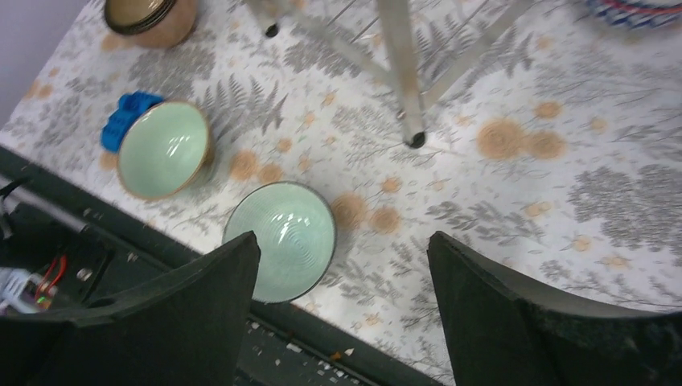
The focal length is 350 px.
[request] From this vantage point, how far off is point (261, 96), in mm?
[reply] Roughly 446 millimeters from the viewpoint.
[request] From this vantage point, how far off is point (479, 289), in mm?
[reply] Roughly 92 millimeters from the viewpoint.
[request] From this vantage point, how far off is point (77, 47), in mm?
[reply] Roughly 583 millimeters from the viewpoint.
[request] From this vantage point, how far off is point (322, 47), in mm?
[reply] Roughly 445 millimeters from the viewpoint.
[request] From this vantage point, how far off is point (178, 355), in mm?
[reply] Roughly 79 millimeters from the viewpoint.
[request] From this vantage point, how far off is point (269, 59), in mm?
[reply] Roughly 461 millimeters from the viewpoint.
